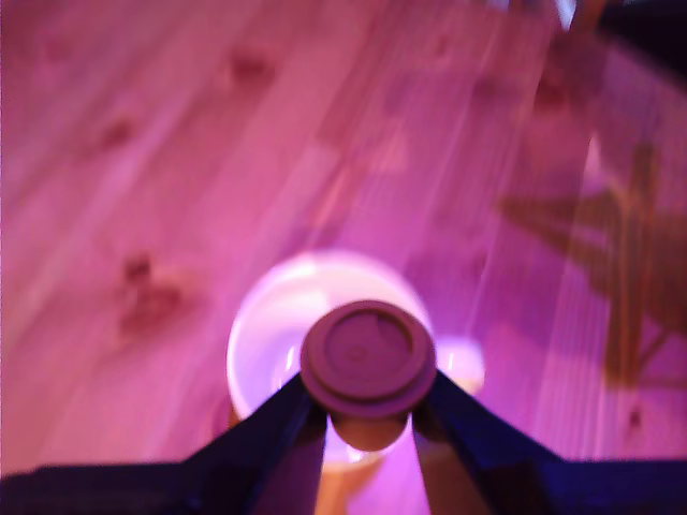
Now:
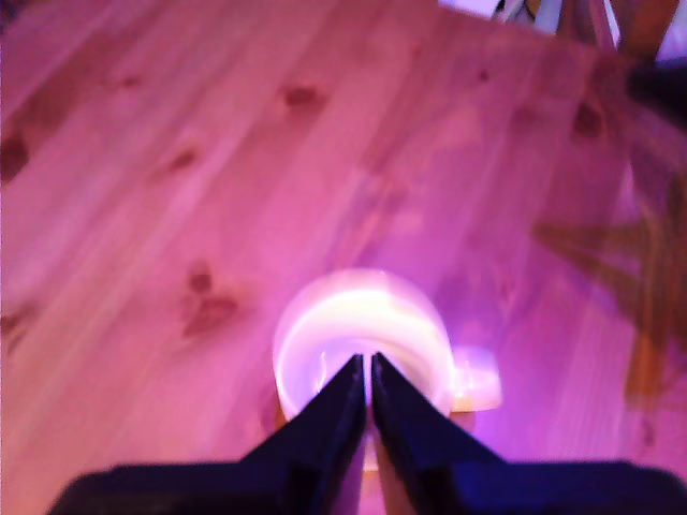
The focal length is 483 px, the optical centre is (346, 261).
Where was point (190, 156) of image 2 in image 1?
[124, 131]
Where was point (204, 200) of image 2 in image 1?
[140, 180]
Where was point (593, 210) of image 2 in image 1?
[560, 184]
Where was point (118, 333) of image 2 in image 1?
[40, 333]
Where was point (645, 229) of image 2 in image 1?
[613, 201]
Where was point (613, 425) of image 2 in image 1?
[596, 405]
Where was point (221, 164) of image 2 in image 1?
[160, 141]
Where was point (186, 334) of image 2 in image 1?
[121, 332]
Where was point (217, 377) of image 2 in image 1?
[160, 378]
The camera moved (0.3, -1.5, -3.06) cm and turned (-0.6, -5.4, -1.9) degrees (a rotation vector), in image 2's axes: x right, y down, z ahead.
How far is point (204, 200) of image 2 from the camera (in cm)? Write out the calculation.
Match in image 1: (140, 180)
Lens distortion: small
Corrected for the turn = (140, 180) rotated by (0.6, 5.4, 1.9) degrees = (194, 172)
Shift in y = 172 - 200 = -28 px
Pixels from centre = 172 - 261 = -89 px
Depth = (focal length * move down - pixels from centre * move ahead) / shift = (483 * (-1.5) - (-89) * (-3.06)) / (-28) = (-724.5 - 272.34) / (-28) = -996.84 / (-28) = 35.6 cm
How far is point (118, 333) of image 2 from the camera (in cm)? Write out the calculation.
Match in image 1: (40, 333)
Lens distortion: small
Corrected for the turn = (40, 333) rotated by (0.6, 5.4, 1.9) degrees = (99, 315)
Shift in x = 99 - 118 = -19 px
Pixels from centre = 99 - 346 = -247 px
Depth = (focal length * move right - pixels from centre * move ahead) / shift = (483 * 0.3 - (-247) * (-3.06)) / (-19) = (144.9 - 755.82) / (-19) = -610.92 / (-19) = 32.2 cm
